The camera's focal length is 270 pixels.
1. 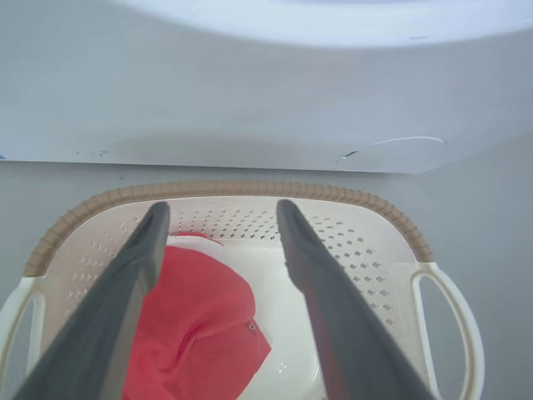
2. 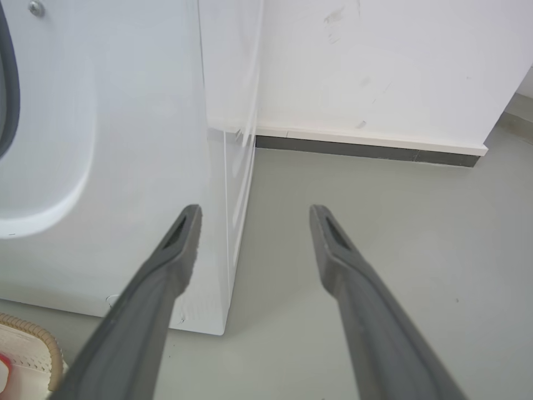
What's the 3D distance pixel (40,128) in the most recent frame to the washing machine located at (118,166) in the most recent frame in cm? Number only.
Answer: 7.7
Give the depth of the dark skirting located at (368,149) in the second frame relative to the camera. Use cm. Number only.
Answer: 84.2
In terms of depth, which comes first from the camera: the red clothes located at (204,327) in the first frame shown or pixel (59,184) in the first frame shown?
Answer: red clothes located at (204,327) in the first frame shown
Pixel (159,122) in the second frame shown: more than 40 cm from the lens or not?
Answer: No.
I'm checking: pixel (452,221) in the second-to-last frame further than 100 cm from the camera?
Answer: No.
